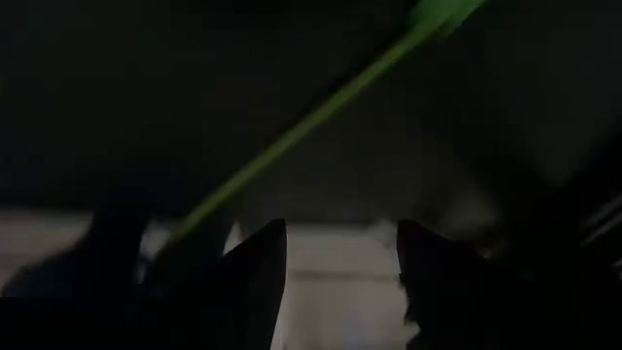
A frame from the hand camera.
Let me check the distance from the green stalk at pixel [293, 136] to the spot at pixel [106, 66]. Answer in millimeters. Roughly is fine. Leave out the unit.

83

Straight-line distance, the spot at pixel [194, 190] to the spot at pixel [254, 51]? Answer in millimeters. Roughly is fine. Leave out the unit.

100

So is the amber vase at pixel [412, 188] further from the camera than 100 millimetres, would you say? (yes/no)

No amber vase in view.

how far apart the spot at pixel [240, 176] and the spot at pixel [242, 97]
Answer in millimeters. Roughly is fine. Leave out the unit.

54

